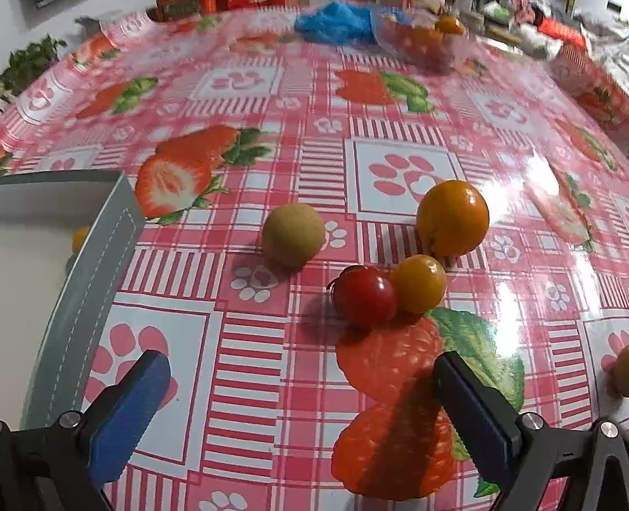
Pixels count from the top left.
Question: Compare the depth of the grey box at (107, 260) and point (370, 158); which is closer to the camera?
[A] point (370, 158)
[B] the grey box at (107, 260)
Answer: [B] the grey box at (107, 260)

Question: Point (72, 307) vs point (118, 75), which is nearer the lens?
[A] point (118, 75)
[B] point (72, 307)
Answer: [B] point (72, 307)

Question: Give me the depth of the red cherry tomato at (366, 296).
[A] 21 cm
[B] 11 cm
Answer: [B] 11 cm

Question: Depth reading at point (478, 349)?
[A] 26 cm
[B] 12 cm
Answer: [B] 12 cm

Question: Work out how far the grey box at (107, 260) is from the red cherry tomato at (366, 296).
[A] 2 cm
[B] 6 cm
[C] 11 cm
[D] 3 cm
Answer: [C] 11 cm

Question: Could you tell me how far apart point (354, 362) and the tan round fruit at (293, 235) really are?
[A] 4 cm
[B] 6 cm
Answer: [B] 6 cm

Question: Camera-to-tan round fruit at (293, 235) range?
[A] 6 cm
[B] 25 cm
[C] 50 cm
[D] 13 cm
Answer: [D] 13 cm

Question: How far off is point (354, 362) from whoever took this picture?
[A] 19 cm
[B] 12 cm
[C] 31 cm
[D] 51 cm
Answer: [B] 12 cm

